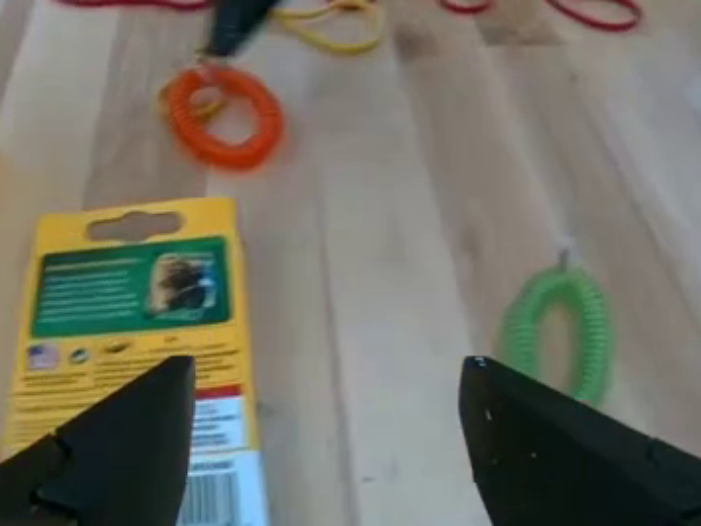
**Question:** Tapping the orange coil at column 233, row 157 on its left edge sends it which way, away from the centre or toward the centre of the image?
**Answer:** toward the centre

**Question:** Someone faces the lens and wants the green coil at column 563, row 287. Starting from the orange coil at column 233, row 157, which way should they reach, their left or right?
**Answer:** left

